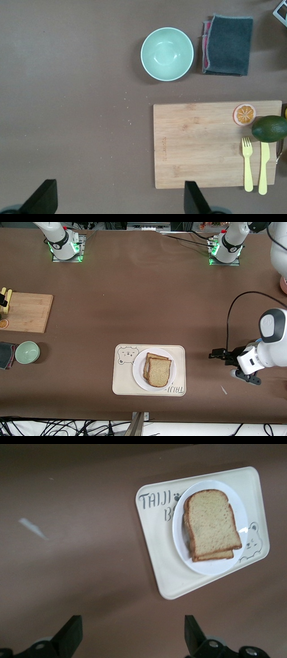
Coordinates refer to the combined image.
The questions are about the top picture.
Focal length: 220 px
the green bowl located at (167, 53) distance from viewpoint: 53.0 cm
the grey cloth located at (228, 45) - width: 12.0 cm
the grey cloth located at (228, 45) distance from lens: 52.1 cm
